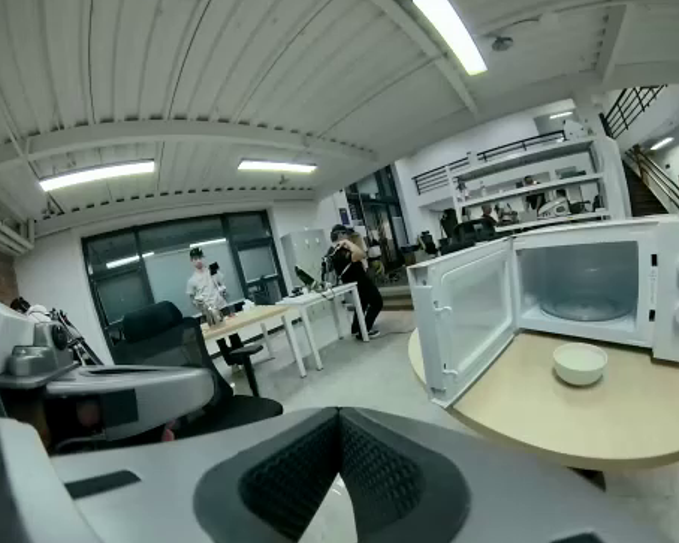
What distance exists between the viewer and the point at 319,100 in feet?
7.558

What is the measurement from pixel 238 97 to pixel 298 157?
63.27 inches

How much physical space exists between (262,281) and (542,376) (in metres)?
4.618

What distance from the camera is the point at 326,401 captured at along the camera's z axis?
1744 mm

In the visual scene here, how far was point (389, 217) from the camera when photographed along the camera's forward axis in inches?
232.66

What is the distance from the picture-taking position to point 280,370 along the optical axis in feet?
8.355

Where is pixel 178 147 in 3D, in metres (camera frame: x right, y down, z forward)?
(-1.929, -1.543, 2.271)

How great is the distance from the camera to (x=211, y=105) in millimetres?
1858

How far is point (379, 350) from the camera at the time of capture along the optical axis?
8.205ft

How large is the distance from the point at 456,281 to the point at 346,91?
2.785 m

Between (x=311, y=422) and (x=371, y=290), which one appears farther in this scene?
(x=371, y=290)

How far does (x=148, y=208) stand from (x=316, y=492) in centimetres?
446.6

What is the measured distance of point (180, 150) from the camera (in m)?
2.328

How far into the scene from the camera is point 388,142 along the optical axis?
3.716 m

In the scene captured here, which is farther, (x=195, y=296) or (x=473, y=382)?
(x=195, y=296)

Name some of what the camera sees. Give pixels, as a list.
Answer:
- open microwave [615,280]
- bowl [579,364]

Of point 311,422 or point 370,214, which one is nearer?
point 311,422

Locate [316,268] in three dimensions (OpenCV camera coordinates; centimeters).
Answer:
(-46.0, -6.0, 447.4)
